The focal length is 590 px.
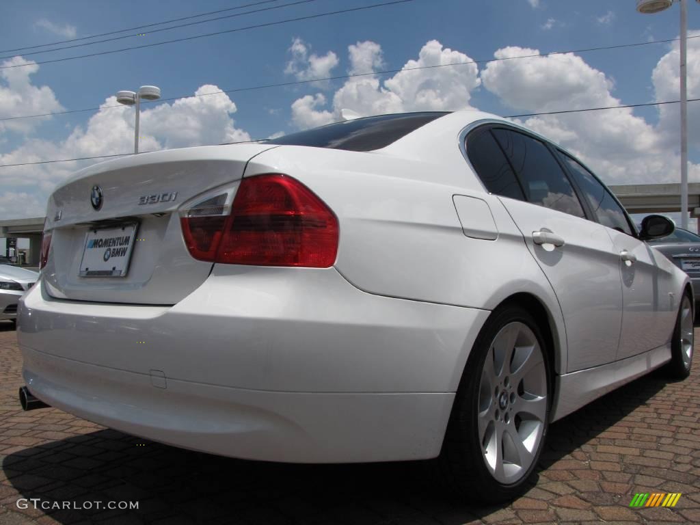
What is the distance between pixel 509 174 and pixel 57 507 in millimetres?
2295

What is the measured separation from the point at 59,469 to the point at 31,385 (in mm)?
505

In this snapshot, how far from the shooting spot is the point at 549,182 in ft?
10.0

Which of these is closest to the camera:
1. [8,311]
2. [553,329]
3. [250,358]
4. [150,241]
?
[250,358]

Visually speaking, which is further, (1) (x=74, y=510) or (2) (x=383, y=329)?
(1) (x=74, y=510)

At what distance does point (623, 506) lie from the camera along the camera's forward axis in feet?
7.30

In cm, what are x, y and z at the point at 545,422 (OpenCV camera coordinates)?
(83, 68, 251)

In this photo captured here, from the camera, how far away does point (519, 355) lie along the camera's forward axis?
2398mm

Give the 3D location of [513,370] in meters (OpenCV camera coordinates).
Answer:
(0.65, 0.43, 2.37)

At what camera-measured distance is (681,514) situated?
2164 mm

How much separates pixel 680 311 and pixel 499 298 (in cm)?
302

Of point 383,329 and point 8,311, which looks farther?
point 8,311

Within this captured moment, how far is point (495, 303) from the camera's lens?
210 centimetres

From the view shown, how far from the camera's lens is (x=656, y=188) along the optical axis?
48.3m

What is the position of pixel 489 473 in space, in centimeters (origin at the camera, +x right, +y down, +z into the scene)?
(49, 75, 210)

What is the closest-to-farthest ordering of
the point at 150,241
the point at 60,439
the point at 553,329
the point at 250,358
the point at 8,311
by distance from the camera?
1. the point at 250,358
2. the point at 150,241
3. the point at 553,329
4. the point at 60,439
5. the point at 8,311

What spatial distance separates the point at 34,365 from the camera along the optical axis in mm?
2396

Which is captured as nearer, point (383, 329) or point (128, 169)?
point (383, 329)

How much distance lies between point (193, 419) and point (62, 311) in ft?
2.56

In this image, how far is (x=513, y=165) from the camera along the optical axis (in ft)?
9.07

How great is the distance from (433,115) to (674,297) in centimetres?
258

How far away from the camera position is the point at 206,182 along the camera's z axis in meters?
1.89

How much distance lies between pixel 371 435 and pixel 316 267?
548mm
